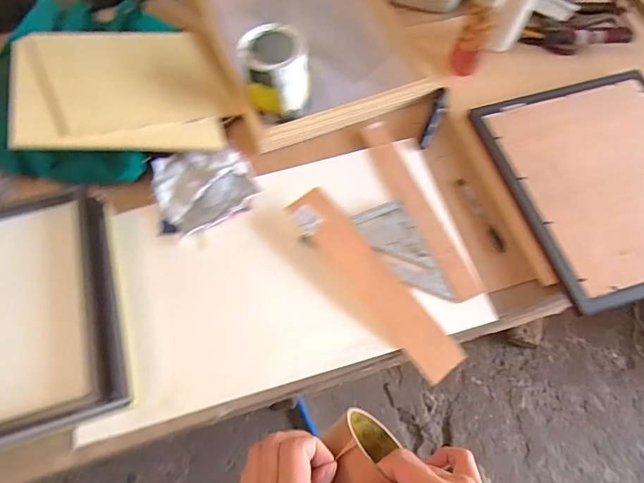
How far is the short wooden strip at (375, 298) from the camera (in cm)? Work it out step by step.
Endpoints: (297, 199), (448, 374)
Actual size ≈ 35.2 cm
Apparent size = √((448 - 297)² + (374 - 199)²) = 231 px
Focal length ≈ 430 px
Distance = focal length × actual size / apparent size = 430 × 35.2 / 231 = 65.5 cm
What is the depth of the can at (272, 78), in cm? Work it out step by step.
Endpoints: (272, 22), (272, 122)
Actual size ≈ 17.4 cm
Apparent size = 122 - 22 = 100 px
Distance = focal length × actual size / apparent size = 430 × 17.4 / 100 = 74.8 cm
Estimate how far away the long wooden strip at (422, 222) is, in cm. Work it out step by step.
Endpoints: (368, 124), (471, 298)
Actual size ≈ 33.2 cm
Apparent size = √((471 - 368)² + (298 - 124)²) = 202 px
Distance = focal length × actual size / apparent size = 430 × 33.2 / 202 = 70.7 cm
